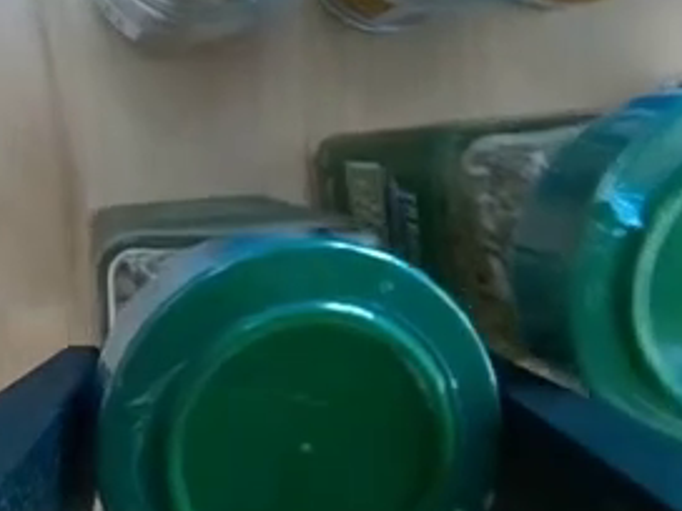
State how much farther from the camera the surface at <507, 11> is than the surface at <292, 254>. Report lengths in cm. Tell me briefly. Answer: Depth difference is 12.1 cm.
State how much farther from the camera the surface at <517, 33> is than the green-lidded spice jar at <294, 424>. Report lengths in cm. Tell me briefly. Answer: Depth difference is 12.1 cm.
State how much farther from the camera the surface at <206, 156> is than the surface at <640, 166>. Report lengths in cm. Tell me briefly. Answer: Depth difference is 8.6 cm.
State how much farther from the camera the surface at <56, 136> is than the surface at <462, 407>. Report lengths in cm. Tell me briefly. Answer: Depth difference is 12.7 cm.
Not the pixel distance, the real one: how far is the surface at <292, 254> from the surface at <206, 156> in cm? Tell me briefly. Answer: My estimate is 10.8 cm.
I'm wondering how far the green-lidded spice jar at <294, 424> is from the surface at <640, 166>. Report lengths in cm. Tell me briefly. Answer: That's roughly 5.0 cm.
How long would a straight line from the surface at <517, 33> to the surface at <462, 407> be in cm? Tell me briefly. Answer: Approximately 13.9 cm.
